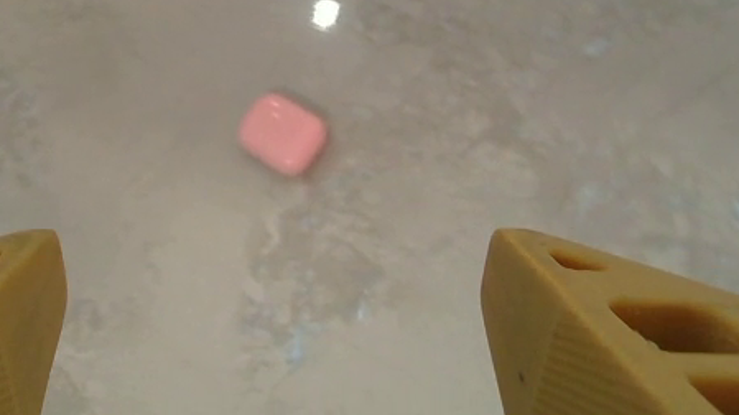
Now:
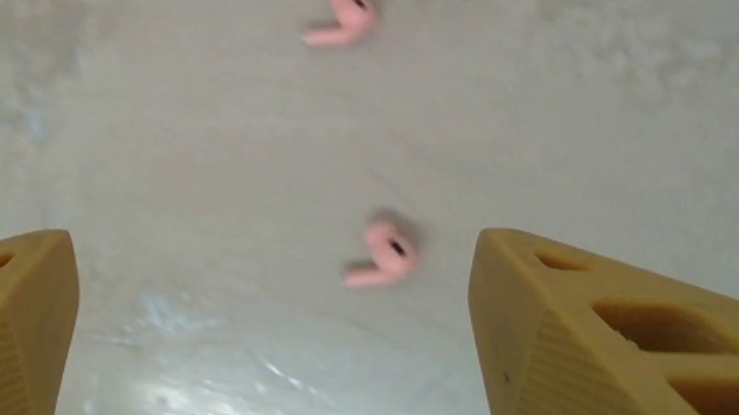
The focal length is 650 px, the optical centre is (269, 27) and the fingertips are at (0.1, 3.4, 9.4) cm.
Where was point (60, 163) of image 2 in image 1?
[305, 394]
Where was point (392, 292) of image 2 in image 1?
out of view
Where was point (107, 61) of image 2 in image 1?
[385, 324]
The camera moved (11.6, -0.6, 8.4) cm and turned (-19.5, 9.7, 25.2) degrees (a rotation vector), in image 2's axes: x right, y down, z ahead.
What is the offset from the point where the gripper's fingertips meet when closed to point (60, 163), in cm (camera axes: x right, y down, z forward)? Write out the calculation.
In image 1: (305, 394)
Lens distortion: small
With the camera's turn undone = (305, 394) rotated by (19.5, -9.7, -25.2) degrees = (289, 124)
Shift in x = 289 - 60 = 229 px
Pixels from centre = 289 - 269 = 20 px
Depth = (focal length * move right - pixels from centre * move ahead) / shift = (650 * 11.6 - 20 * 8.4) / 229 = (7540 - 168) / 229 = 7372 / 229 = 32.2 cm
Right of the camera = (x - centre x) * depth / focal length = (60 - 269) * 32.2 / 650 = -10.4 cm
Down from the camera = (y - centre y) * depth / focal length = (163 - 27) * 32.2 / 650 = 6.7 cm
From the fingertips = (right, down, depth) - fingertips = (-10.4, 6.7, 32.2) - (0.1, 3.4, 9.4) = (-10.5, 3.3, 22.8) cm
Would closing now pinch that exact spot? no
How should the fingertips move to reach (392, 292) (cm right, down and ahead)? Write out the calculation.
In image 1: out of view, so can't triangulate
Depth ~ 25.2 cm
Right of the camera = (x - centre x) * depth / focal length = (392 - 269) * 25.2 / 650 = 4.8 cm
Down from the camera = (y - centre y) * depth / focal length = (292 - 27) * 25.2 / 650 = 10.3 cm
From the fingertips = (right, down, depth) - fingertips = (4.8, 10.3, 25.2) - (0.1, 3.4, 9.4) = (4.7, 6.9, 15.8) cm
Would closing now pinch that exact spot? no
